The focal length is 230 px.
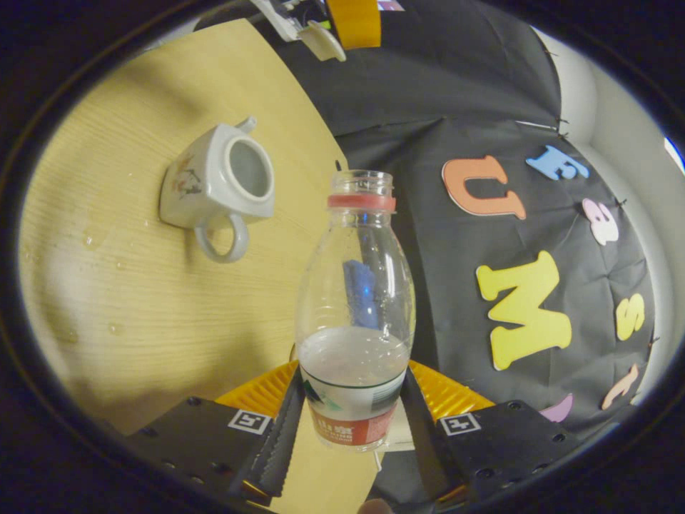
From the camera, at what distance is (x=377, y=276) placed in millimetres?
93

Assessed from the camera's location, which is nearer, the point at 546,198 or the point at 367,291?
the point at 367,291

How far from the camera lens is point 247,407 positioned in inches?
2.92

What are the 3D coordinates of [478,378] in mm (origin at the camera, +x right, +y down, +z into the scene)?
(369, 381, 465)

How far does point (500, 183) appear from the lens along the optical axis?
0.70 m

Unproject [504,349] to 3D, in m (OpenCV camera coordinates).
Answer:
(0.452, 0.295, 0.478)

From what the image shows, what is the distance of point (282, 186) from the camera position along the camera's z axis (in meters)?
0.36

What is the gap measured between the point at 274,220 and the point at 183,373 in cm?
25.4

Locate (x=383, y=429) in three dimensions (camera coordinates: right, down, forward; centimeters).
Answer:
(2.4, 12.5, 10.6)

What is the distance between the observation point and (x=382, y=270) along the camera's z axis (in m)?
0.10

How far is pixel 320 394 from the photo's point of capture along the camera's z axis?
9.7 cm

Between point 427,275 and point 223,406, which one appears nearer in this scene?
point 223,406

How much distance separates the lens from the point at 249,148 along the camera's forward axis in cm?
14.1

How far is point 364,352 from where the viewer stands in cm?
9.1

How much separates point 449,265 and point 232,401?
0.67 m

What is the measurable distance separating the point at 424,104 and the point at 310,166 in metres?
0.79

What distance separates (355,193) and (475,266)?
2.122ft

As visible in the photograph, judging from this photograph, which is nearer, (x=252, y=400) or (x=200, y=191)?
(x=252, y=400)

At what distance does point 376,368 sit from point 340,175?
10.1 centimetres

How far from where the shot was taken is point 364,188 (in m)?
0.10

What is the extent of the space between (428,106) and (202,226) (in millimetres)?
1157

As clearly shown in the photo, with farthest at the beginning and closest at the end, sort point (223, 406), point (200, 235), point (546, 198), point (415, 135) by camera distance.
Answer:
point (415, 135) → point (546, 198) → point (200, 235) → point (223, 406)

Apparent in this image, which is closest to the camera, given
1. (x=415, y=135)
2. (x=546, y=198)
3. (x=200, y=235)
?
(x=200, y=235)
